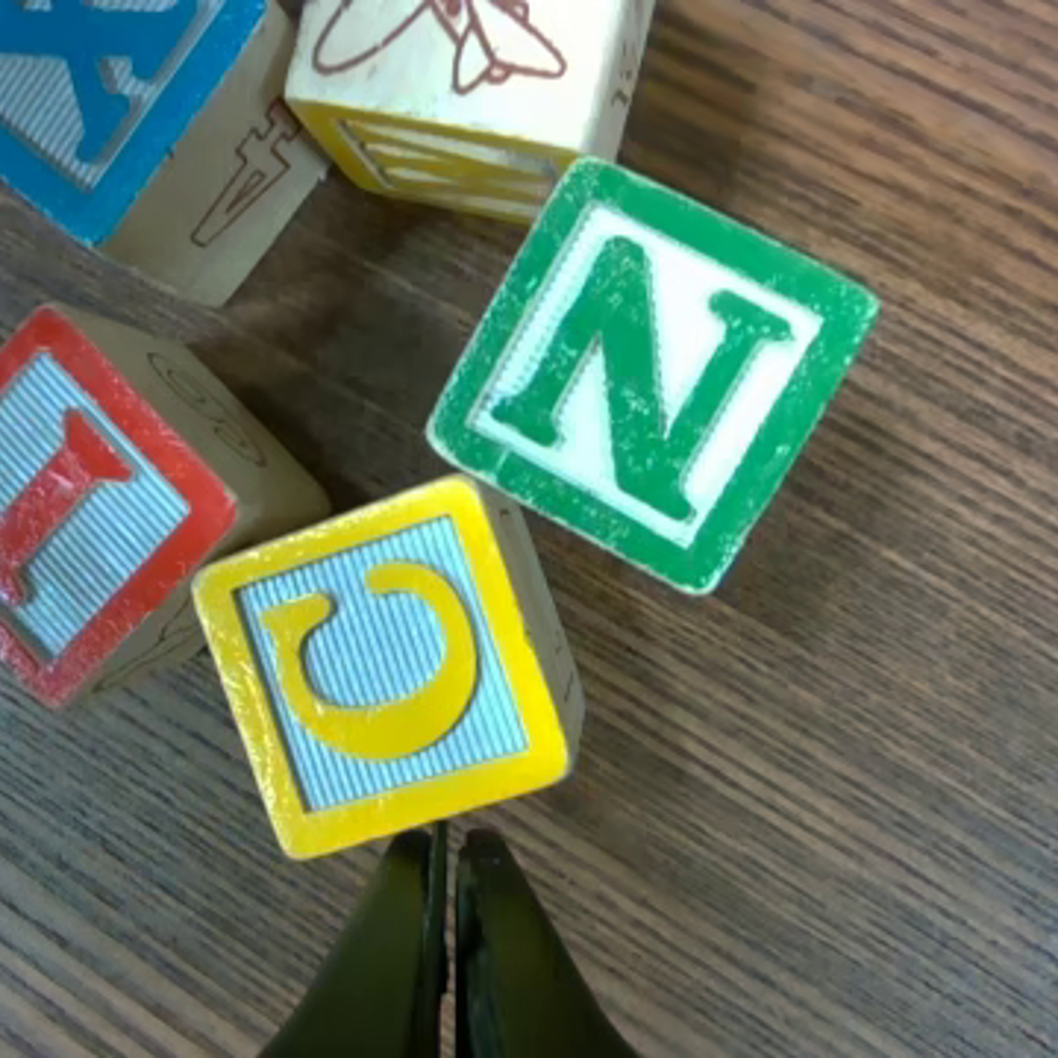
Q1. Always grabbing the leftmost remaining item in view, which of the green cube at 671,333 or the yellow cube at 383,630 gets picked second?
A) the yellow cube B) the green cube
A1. B

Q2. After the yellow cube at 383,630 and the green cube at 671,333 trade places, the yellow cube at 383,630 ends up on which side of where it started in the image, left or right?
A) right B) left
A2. A

